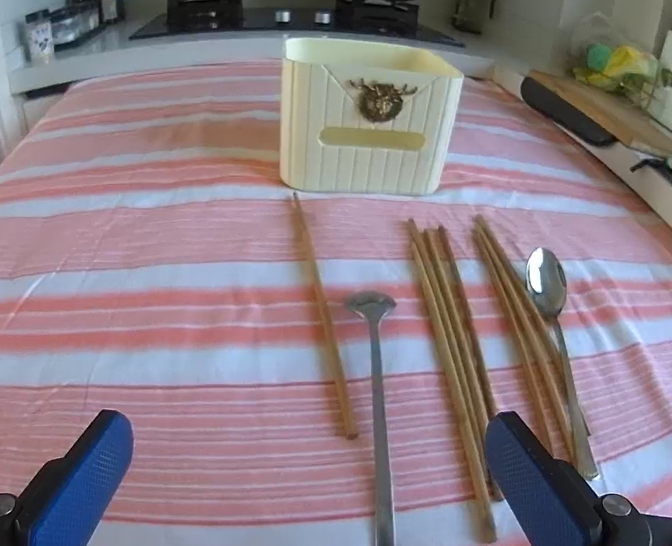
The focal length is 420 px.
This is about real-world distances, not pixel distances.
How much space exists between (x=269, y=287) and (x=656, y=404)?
1.010ft

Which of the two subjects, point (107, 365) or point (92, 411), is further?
point (107, 365)

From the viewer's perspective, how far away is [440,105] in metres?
0.346

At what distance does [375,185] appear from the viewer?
39.6 centimetres

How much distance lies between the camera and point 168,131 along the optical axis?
0.469m

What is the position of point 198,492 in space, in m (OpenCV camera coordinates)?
(-0.066, 0.107, 0.179)

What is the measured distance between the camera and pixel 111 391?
21.4 centimetres

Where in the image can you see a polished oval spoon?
(551, 313)

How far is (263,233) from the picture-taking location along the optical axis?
336mm

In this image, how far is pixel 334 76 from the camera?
0.321 metres

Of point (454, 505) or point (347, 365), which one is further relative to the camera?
point (347, 365)

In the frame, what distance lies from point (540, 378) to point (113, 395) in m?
0.269

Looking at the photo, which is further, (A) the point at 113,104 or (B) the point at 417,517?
(A) the point at 113,104

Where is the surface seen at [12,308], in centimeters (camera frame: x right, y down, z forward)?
(-23.9, 2.3, 24.6)

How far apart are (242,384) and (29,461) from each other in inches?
5.32

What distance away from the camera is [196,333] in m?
0.255

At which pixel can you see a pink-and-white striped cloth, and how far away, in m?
(119, 321), 0.253 m

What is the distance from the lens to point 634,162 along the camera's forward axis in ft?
1.610

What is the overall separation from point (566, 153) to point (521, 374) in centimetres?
47.1

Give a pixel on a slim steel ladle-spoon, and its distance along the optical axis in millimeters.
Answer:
(377, 403), 230 millimeters

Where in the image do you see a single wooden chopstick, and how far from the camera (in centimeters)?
(325, 321), 27.3 centimeters
